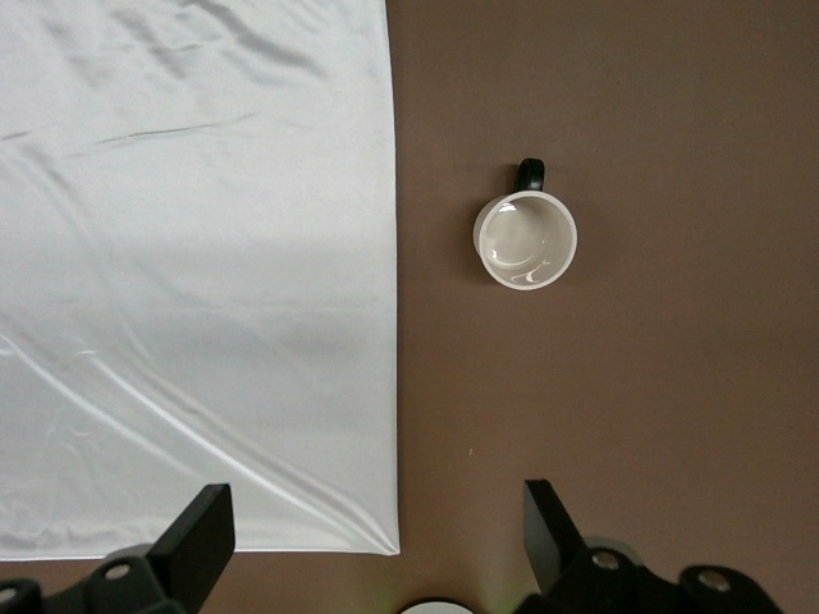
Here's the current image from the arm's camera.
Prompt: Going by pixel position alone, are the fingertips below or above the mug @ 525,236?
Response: Below.

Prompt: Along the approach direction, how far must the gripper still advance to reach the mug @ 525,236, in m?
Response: About 0.403 meters.

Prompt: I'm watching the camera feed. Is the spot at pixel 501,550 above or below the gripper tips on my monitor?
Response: Below.

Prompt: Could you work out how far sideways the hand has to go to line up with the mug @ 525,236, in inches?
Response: Right 5.5 inches.

